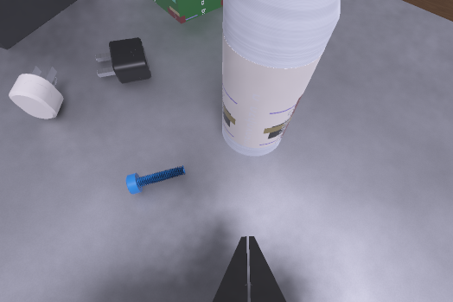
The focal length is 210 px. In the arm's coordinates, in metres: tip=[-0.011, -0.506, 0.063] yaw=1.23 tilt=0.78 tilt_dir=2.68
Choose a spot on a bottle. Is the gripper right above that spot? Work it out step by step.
Bottle: at (269, 66)
Where the gripper would land if it went straight down: (239, 249)
Gap right in the picture: about 0.008 m
Gap up in the picture: about 0.076 m
Picture right, in the arm's axes = (cos(yaw), sin(yaw)) = (cos(1.23), sin(1.23)) = (0.334, 0.942)
Picture up, in the arm's axes = (-sin(yaw), cos(yaw)) = (-0.942, 0.334)
Move = gap right * picture right + gap up * picture up = 0.008 * (0.334, 0.942) + 0.076 * (-0.942, 0.334) = (-0.069, 0.033) m
Target = tip + move = (-0.011, -0.506) + (-0.069, 0.033) = (-0.080, -0.473) m
Length of the move = sqrt((-0.069)^2 + 0.033^2) = 0.076 m
Lined up (within 0.02 m)? 0.076 >= 0.02, so no
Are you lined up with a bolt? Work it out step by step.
Bolt: at (138, 183)
Where the gripper would land if it went straight down: (239, 249)
Gap right in the picture: about -0.076 m
Gap up in the picture: about 0.045 m
Picture right, in the arm's axes = (cos(yaw), sin(yaw)) = (cos(1.23), sin(1.23)) = (0.334, 0.942)
Picture up, in the arm's axes = (-sin(yaw), cos(yaw)) = (-0.942, 0.334)
Move = gap right * picture right + gap up * picture up = -0.076 * (0.334, 0.942) + 0.045 * (-0.942, 0.334) = (-0.068, -0.057) m
Target = tip + move = (-0.011, -0.506) + (-0.068, -0.057) = (-0.079, -0.563) m
Length of the move = sqrt((-0.068)^2 + (-0.057)^2) = 0.089 m
Lined up (within 0.02 m)? 0.089 >= 0.02, so no
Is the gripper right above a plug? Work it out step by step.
Plug: at (125, 61)
Where the gripper would land if it went straight down: (239, 249)
Gap right in the picture: about -0.107 m
Gap up in the picture: about 0.161 m
Picture right, in the arm's axes = (cos(yaw), sin(yaw)) = (cos(1.23), sin(1.23)) = (0.334, 0.942)
Picture up, in the arm's axes = (-sin(yaw), cos(yaw)) = (-0.942, 0.334)
Move = gap right * picture right + gap up * picture up = -0.107 * (0.334, 0.942) + 0.161 * (-0.942, 0.334) = (-0.187, -0.047) m
Target = tip + move = (-0.011, -0.506) + (-0.187, -0.047) = (-0.198, -0.553) m
Length of the move = sqrt((-0.187)^2 + (-0.047)^2) = 0.193 m
Lined up (within 0.02 m)? 0.193 >= 0.02, so no
